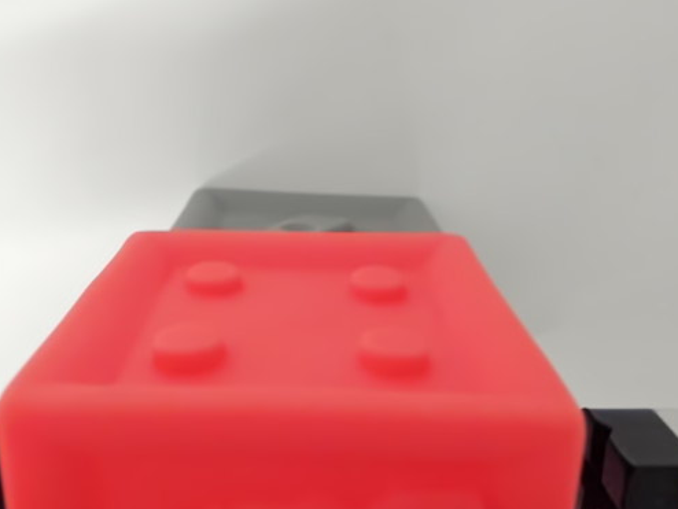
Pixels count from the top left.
How much further from the lens than the point at <129, 317> is the point at <332, 56>? (in cm) No need to be exact. Write numbers in words.
Eight centimetres
Which one is farther, camera-wise: the point at <497, 465> or the point at <401, 174>?
The point at <401, 174>
Estimate the camera's range to the point at <552, 195>. (in cm) No need to be exact. Write numbers in words.
Seventeen centimetres
Distance of the point at <504, 490> from the lens? (in cm) No need to be exact. Write numbers in words.
Seven centimetres
Tell me the distance between the camera and the point at <494, 331>. (in cm) No need to be exact. Write numbers in words.
Eight centimetres
